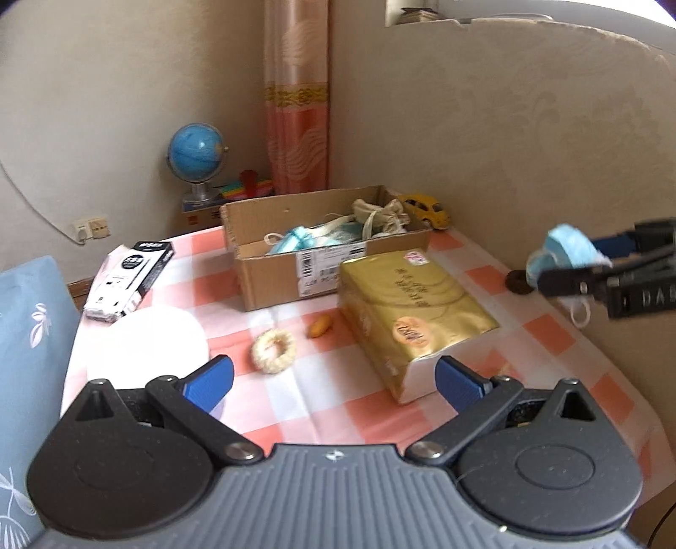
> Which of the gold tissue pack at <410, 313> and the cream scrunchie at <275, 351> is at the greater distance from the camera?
cream scrunchie
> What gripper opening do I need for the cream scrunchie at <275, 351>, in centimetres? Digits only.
4.1
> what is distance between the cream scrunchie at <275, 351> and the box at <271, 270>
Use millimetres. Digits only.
78
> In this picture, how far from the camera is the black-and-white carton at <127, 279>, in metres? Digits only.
0.338
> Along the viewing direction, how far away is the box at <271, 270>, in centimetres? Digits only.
30.2
